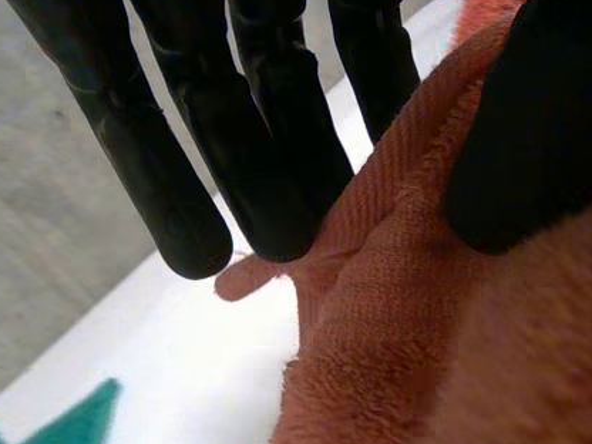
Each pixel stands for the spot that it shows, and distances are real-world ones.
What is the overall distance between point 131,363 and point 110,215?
0.26m

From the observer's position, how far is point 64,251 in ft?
1.75

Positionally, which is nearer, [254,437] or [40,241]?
[254,437]

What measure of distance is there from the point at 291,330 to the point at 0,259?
1.204 ft

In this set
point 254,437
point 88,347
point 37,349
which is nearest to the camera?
point 254,437

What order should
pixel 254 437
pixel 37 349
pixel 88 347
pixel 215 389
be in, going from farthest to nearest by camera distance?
pixel 37 349
pixel 88 347
pixel 215 389
pixel 254 437

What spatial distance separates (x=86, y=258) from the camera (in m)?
0.54

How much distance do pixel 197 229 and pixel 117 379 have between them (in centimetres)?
21.3

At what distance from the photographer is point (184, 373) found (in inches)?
10.52

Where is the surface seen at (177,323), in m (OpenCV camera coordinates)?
(-0.069, 0.060, 0.332)

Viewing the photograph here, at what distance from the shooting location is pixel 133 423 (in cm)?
25.5

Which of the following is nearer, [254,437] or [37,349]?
[254,437]

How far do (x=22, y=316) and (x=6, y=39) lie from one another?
9.66 inches

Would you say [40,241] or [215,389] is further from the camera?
[40,241]

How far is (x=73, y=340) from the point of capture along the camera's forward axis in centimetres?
47.6

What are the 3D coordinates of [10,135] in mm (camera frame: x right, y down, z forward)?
(-249, -75, 518)

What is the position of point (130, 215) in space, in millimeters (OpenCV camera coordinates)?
(-162, -5, 569)

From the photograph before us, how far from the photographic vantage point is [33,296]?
0.51 meters

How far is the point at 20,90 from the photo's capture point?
527 mm

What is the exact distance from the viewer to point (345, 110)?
1.812 feet

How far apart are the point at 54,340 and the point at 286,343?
36.4cm

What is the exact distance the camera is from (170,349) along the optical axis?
1.006 ft

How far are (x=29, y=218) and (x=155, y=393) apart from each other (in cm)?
31.4
